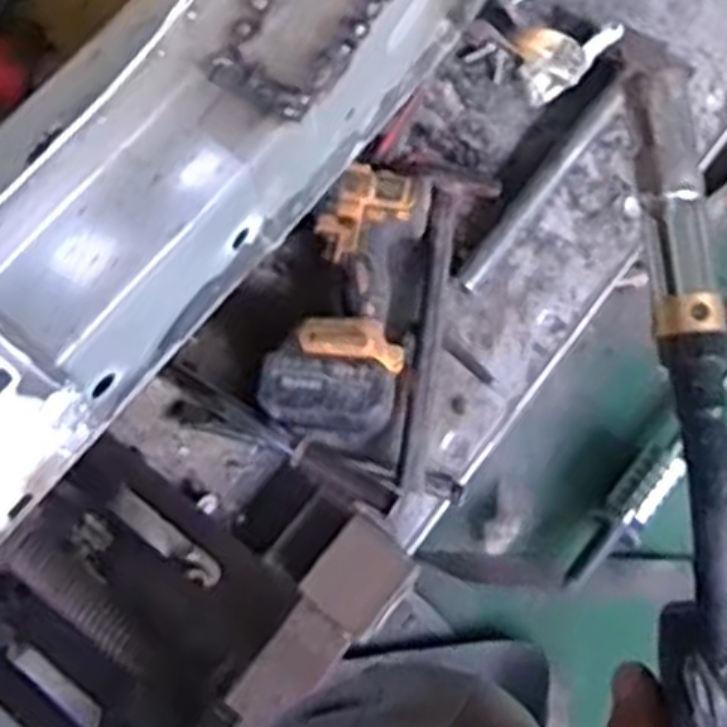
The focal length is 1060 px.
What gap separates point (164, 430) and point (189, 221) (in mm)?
461

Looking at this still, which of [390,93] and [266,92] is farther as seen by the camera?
[390,93]

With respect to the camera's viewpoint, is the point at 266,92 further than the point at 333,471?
No

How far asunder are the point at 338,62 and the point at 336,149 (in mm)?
76

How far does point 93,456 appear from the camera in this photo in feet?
2.255

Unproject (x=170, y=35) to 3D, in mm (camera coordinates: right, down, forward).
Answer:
(-95, -162, 514)

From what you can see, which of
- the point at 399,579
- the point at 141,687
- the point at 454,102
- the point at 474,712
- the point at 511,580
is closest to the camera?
the point at 474,712

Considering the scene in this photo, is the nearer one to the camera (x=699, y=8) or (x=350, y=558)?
(x=350, y=558)

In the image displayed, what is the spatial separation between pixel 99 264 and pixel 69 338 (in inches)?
1.58

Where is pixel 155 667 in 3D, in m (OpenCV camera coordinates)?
(-0.118, 0.173, 0.611)

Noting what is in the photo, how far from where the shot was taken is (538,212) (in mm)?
1012

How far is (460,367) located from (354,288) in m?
0.128

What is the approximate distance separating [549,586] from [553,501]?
0.113 m

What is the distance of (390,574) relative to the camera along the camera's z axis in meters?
0.886

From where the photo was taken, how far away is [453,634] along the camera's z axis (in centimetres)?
141.8

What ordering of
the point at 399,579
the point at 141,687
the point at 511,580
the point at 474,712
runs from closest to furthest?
1. the point at 474,712
2. the point at 141,687
3. the point at 399,579
4. the point at 511,580

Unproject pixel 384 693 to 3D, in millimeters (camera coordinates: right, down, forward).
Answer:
(10, 161, 529)

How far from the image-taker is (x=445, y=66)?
3.523ft

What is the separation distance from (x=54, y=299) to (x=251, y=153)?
0.125m

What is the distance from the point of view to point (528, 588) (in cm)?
143.4

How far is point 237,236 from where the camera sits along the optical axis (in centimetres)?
59.1

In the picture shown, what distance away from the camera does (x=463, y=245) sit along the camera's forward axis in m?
0.998

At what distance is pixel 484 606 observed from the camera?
1.433m
